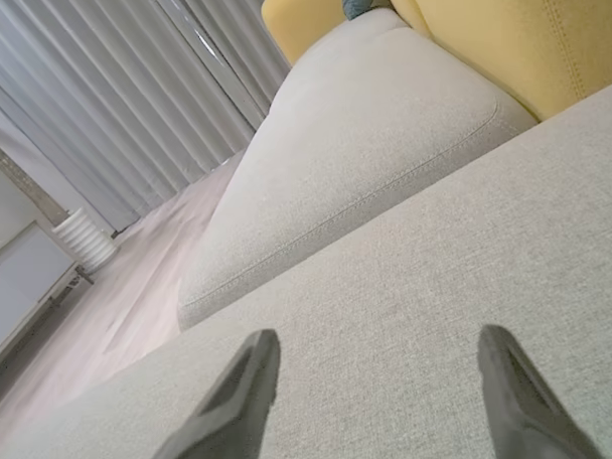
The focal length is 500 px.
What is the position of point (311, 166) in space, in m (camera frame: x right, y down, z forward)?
(0.009, -0.088, 0.738)

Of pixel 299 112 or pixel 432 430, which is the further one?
pixel 299 112

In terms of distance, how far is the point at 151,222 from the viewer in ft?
12.320

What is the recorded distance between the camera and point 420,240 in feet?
1.092

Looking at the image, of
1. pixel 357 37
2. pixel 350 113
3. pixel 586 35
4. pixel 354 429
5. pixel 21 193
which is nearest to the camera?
pixel 354 429

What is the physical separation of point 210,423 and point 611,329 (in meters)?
0.168

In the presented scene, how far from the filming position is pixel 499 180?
1.109 feet

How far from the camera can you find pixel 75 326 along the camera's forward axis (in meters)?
2.596

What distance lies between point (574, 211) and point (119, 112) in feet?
13.317

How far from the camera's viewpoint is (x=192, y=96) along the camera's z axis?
3865 millimetres

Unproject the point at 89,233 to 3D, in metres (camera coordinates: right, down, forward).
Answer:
(-1.421, 0.038, 3.512)

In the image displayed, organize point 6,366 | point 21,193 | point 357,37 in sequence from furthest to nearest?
point 21,193 → point 6,366 → point 357,37

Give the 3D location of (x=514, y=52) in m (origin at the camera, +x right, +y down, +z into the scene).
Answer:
(0.241, -0.204, 0.580)

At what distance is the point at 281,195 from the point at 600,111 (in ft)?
1.494

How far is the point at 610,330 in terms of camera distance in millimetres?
179

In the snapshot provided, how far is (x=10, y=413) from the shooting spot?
6.835ft

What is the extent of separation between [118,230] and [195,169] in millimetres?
866

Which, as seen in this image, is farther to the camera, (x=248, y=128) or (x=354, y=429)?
(x=248, y=128)

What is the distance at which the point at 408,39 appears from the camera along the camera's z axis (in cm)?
121.2

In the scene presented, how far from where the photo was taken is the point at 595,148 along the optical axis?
0.972ft

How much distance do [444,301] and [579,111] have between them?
0.712ft

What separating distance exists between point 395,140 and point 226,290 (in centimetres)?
29.3

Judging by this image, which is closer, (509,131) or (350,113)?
(509,131)
